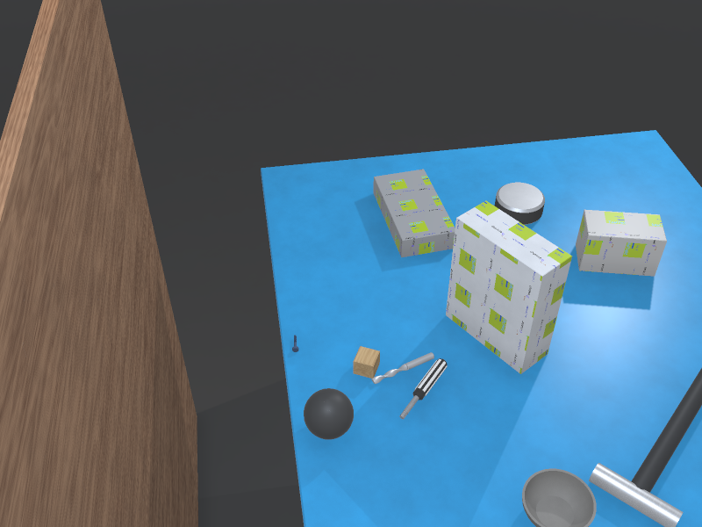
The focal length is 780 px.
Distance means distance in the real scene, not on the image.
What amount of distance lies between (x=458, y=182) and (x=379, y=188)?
170mm

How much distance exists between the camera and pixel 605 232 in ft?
4.071

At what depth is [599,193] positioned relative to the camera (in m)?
1.439

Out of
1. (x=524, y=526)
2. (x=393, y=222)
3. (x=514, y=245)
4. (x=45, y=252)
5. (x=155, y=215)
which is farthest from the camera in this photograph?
(x=155, y=215)

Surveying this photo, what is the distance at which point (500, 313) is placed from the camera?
1102 mm

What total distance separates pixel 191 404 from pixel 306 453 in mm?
943

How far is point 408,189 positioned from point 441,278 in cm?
19.7

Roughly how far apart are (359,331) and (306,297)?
4.37 inches

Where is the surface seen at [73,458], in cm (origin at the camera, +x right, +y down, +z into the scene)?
(-28.0, 19.6, 79.1)

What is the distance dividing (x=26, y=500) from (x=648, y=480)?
28.42 inches

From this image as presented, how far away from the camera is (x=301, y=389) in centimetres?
111.3

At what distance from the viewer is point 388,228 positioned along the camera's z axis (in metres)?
1.369

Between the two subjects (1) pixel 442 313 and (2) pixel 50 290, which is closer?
(2) pixel 50 290

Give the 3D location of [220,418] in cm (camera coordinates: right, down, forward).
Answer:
(-33.1, 39.3, 199.3)

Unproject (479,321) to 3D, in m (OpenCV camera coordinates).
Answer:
(0.189, 0.084, 1.151)

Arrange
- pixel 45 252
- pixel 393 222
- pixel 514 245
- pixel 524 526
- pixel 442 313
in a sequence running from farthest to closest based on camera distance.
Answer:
pixel 393 222 > pixel 442 313 > pixel 514 245 > pixel 524 526 > pixel 45 252

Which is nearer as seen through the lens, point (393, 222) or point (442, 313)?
point (442, 313)

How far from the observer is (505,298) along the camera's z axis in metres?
1.077

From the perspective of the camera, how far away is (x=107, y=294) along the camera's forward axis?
3.445ft

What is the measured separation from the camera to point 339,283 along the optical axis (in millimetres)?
1270

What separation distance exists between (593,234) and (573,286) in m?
0.091

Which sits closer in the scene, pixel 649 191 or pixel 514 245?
pixel 514 245

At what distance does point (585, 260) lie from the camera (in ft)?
4.170
